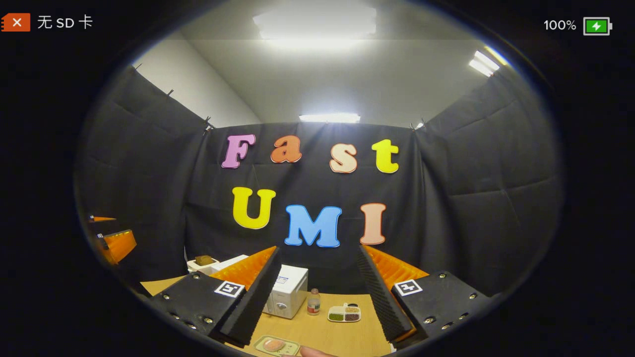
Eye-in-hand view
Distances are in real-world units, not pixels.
pixel [228, 100] ↔ pixel [418, 199] distance:
296 cm
depth order pixel [228, 100] vs pixel [274, 68] - farther:
pixel [228, 100]
proximity winner pixel [292, 75] vs pixel [403, 163]:
pixel [403, 163]
distance from camera to pixel [418, 199]:
92 cm
range to pixel [287, 208]:
99 cm
pixel [221, 241] camera distance:
93 cm
